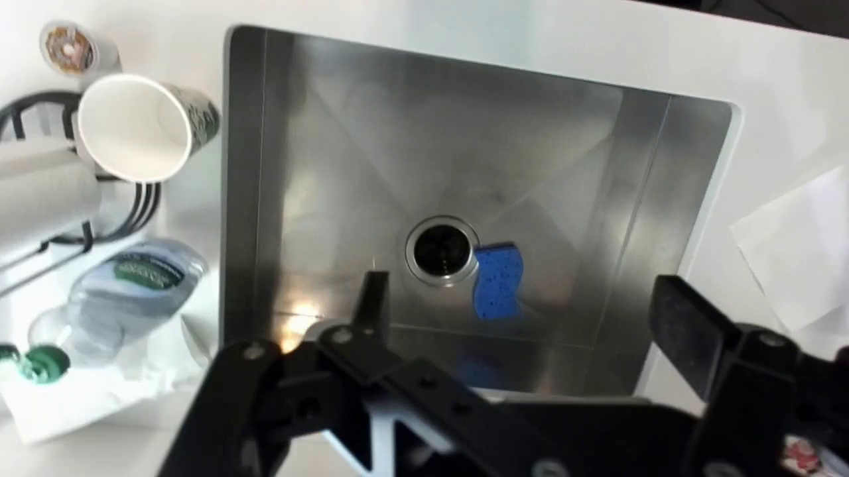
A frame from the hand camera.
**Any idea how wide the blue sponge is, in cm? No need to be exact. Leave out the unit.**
7

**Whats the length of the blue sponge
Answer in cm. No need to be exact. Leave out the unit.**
12

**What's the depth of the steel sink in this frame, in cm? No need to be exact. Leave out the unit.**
70

